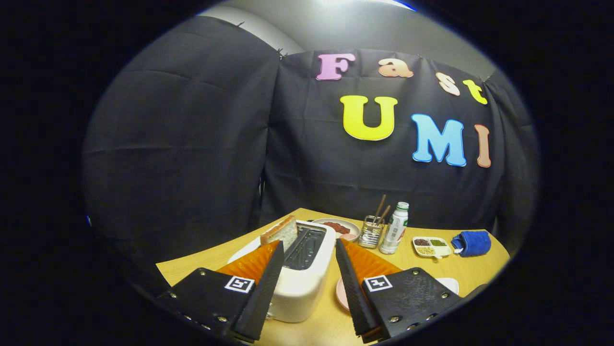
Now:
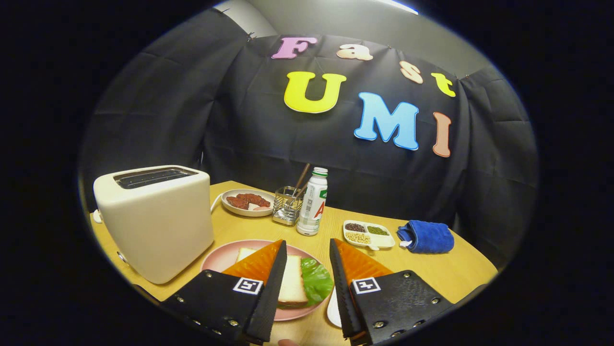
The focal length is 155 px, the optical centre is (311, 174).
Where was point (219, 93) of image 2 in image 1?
[273, 120]
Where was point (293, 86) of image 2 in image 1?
[349, 112]
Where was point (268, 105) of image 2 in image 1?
[329, 133]
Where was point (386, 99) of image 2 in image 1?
[435, 118]
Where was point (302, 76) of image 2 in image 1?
[356, 100]
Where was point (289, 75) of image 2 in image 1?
[342, 99]
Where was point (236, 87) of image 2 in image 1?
[289, 114]
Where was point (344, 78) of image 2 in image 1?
[395, 100]
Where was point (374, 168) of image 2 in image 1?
[431, 187]
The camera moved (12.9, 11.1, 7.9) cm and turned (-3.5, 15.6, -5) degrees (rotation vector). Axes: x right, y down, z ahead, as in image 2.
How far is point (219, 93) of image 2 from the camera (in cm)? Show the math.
In image 1: (273, 120)
Lens distortion: too large to triangulate
Depth by eye: about 71.1 cm
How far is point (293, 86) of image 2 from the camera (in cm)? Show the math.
In image 1: (349, 112)
Lens distortion: too large to triangulate
Depth by eye: about 67.8 cm
